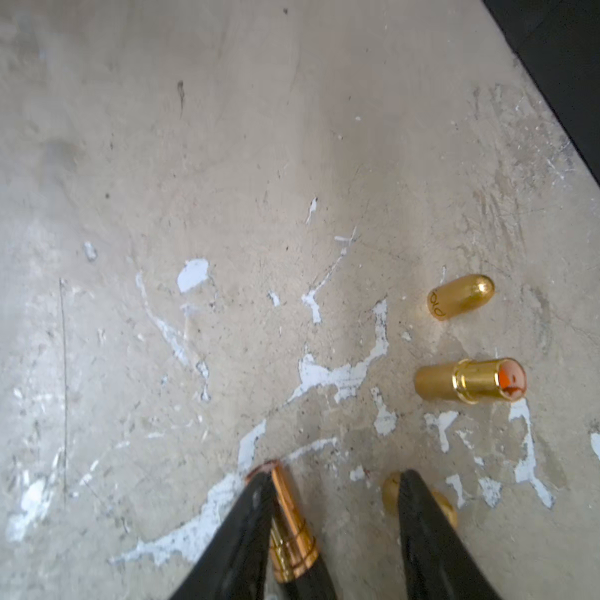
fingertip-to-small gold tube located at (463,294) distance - 5 inches.
